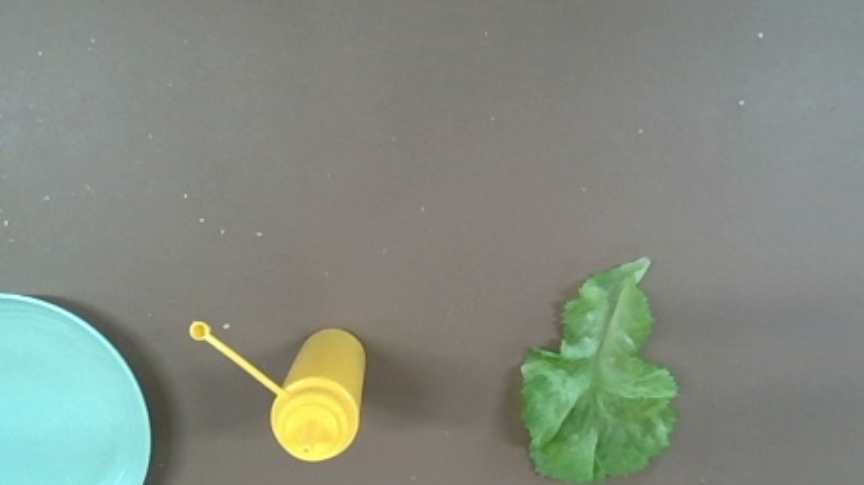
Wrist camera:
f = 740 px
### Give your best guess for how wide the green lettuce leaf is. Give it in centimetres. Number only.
9.6

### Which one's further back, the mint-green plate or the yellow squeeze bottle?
mint-green plate

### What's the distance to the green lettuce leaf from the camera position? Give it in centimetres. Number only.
53.3

